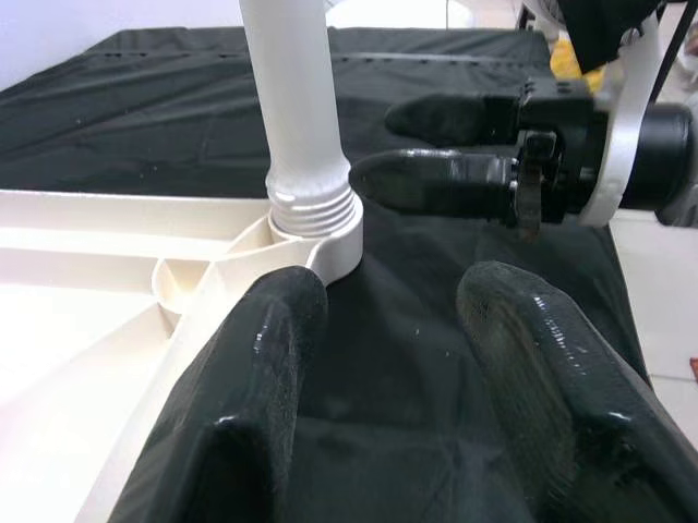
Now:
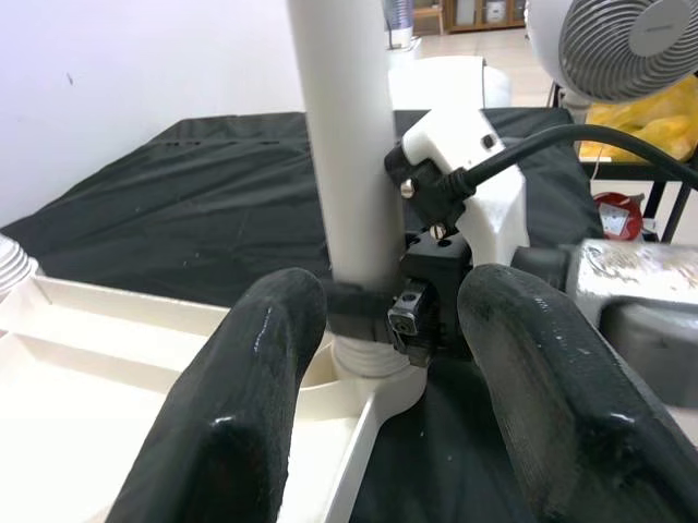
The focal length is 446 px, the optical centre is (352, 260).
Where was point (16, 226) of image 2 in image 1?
out of view
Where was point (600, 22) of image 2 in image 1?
out of view
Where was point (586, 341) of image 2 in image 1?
on the gripper
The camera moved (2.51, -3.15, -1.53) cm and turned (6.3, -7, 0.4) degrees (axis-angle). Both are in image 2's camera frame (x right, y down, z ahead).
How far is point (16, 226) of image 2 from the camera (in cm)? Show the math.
Match in image 1: out of view, so can't triangulate
Estimated depth: about 49.8 cm
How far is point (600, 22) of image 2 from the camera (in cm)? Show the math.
Match in image 1: out of view, so can't triangulate
Estimated depth: about 51.0 cm
